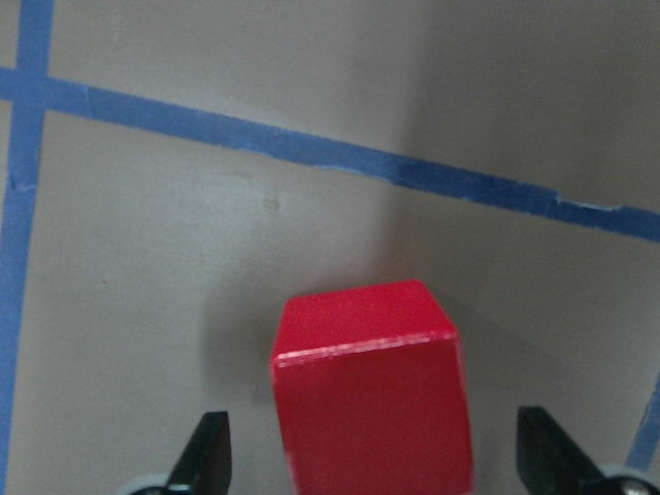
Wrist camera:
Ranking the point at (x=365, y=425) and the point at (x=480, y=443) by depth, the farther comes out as the point at (x=480, y=443).
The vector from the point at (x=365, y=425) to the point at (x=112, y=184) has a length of 11.0 cm.
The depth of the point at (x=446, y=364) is 12.2 cm.
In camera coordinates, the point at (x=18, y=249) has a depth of 16.1 cm.
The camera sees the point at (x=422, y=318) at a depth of 13.3 cm.
